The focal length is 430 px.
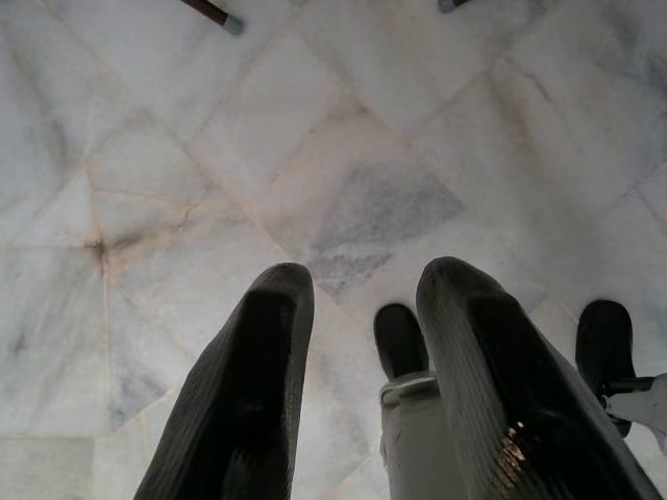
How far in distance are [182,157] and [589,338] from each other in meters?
0.691

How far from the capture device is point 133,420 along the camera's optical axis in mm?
705

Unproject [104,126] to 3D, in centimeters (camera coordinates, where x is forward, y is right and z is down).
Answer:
(72.0, -40.0, -21.4)

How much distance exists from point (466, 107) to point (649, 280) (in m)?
0.377

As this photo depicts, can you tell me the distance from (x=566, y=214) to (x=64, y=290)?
2.718ft

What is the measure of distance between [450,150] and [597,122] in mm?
224

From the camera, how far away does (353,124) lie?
0.673 m

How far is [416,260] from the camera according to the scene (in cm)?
65.9

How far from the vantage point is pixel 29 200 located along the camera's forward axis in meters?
0.733

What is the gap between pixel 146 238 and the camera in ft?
2.320

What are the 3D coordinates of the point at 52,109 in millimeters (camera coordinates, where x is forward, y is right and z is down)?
(734, -499, -248)

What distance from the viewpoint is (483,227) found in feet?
2.138

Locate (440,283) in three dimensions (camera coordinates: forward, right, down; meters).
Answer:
(0.089, 0.021, 0.007)

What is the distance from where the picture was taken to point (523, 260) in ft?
2.120

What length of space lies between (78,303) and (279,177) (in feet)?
1.334

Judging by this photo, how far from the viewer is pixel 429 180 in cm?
66.0

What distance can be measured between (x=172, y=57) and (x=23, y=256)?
16.91 inches

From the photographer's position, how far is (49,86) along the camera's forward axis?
0.737 m
